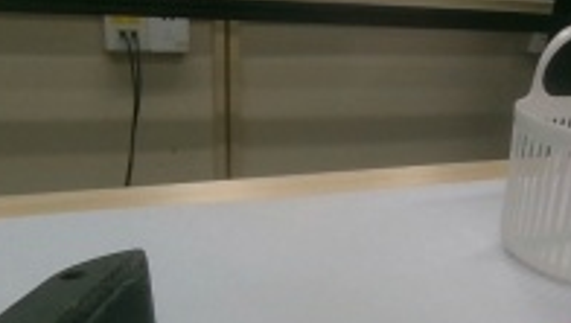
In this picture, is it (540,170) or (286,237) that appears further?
(286,237)

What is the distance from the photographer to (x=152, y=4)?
4.608 feet

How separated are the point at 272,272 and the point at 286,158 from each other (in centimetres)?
132.3

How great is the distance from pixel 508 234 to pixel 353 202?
121 mm

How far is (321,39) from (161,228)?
1253 mm

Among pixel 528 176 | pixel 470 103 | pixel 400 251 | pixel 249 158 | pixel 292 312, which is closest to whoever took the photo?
pixel 292 312

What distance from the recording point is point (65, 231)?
1.330 feet

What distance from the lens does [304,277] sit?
13.99 inches

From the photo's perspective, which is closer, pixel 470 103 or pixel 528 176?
pixel 528 176

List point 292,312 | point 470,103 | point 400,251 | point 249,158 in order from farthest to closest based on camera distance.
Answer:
1. point 470,103
2. point 249,158
3. point 400,251
4. point 292,312

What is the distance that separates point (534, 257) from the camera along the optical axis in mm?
360

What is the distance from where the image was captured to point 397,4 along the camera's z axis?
4.984 ft

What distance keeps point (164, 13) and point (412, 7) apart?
0.58 m

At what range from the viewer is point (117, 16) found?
1407 mm

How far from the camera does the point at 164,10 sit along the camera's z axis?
55.61 inches

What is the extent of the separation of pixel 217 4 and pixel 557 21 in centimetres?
75.1

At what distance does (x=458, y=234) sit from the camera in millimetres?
412

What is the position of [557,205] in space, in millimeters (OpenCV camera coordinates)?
(154, 24, 340)

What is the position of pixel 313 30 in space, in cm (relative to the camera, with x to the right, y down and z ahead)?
(7.3, -31.5, 159.1)

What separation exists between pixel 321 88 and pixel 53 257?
4.312ft

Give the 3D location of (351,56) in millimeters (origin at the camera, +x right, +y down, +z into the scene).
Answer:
(171, -264, 1643)

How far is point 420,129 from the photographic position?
1.78 m

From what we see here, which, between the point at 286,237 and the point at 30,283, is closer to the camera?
the point at 30,283
